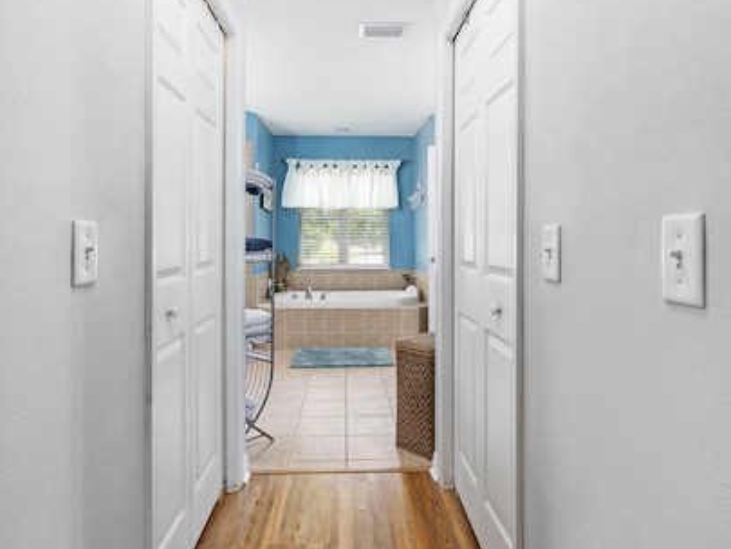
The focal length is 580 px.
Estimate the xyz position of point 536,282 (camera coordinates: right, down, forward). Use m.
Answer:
(0.41, 0.02, 1.38)

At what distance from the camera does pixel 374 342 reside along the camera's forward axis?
222 inches

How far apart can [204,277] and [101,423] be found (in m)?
0.93

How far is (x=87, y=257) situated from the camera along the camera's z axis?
1070 mm

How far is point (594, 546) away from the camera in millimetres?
1095

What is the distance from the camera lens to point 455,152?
7.98 feet

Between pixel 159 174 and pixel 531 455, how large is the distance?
1.20 metres

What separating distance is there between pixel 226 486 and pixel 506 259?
1559 millimetres

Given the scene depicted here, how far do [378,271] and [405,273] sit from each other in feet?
1.08

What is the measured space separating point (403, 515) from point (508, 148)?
1466 mm

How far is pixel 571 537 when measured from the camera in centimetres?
121

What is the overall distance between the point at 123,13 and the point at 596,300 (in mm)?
1136

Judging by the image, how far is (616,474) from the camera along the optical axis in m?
1.00

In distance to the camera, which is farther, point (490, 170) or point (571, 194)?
point (490, 170)

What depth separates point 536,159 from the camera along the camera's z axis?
4.45 feet

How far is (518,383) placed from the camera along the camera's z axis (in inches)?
58.5

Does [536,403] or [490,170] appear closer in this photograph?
[536,403]

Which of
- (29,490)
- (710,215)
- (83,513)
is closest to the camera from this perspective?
(710,215)

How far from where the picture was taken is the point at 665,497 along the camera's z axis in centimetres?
84

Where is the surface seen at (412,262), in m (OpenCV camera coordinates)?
(0.58, -0.16, 7.11)

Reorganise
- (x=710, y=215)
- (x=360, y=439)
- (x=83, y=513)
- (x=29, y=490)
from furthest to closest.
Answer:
(x=360, y=439)
(x=83, y=513)
(x=29, y=490)
(x=710, y=215)

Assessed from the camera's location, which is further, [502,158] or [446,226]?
[446,226]

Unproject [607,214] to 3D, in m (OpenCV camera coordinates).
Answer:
(0.42, -0.11, 1.00)
